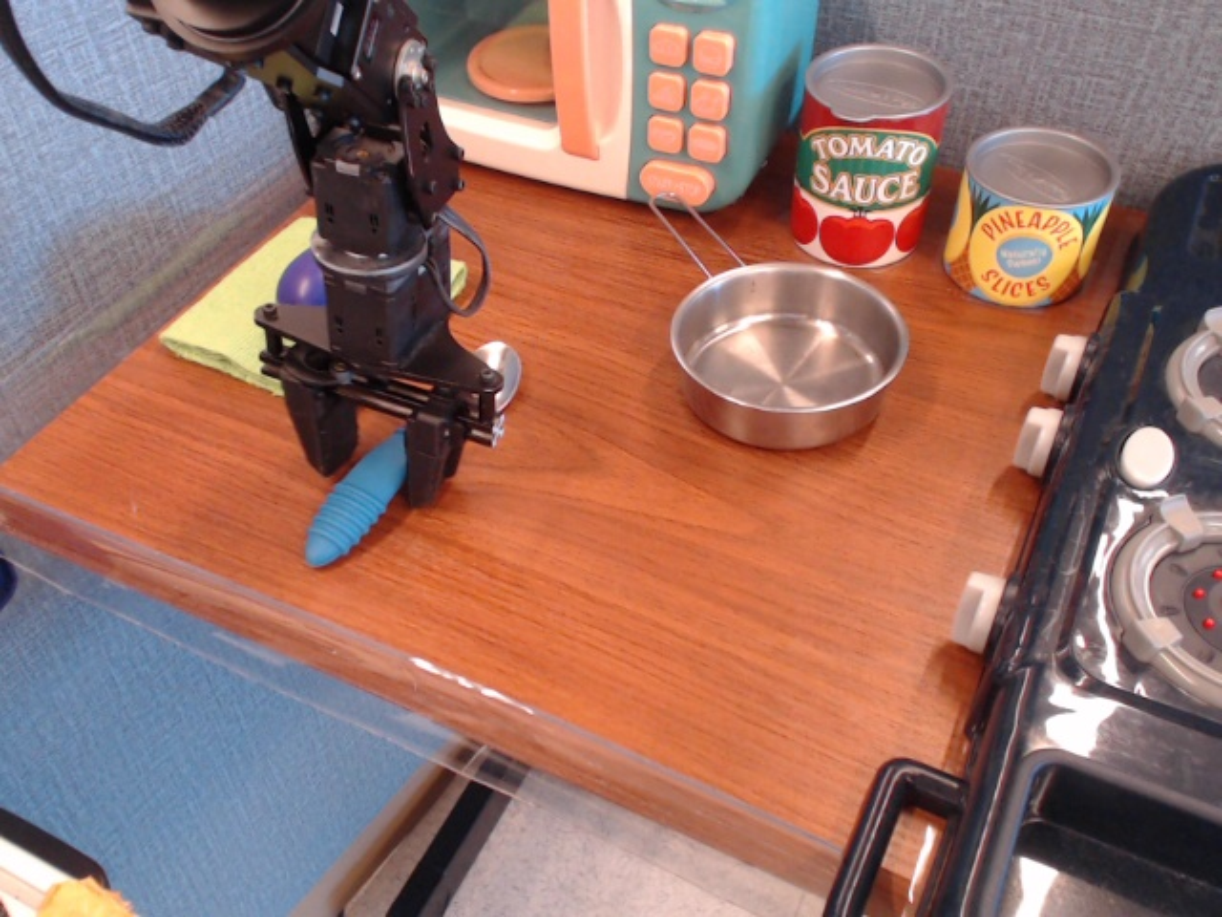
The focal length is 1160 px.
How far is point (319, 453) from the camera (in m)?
0.47
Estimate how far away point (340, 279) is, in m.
0.40
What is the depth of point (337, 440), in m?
0.48
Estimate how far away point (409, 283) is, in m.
0.41
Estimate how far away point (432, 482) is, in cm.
45.0
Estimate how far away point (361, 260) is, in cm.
39.6
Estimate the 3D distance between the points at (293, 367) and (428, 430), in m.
0.06
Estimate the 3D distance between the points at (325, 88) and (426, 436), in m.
0.15
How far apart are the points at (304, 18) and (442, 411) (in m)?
0.17
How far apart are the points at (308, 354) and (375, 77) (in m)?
0.14
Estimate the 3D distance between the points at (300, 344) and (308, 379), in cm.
1.5
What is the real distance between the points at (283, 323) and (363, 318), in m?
0.04
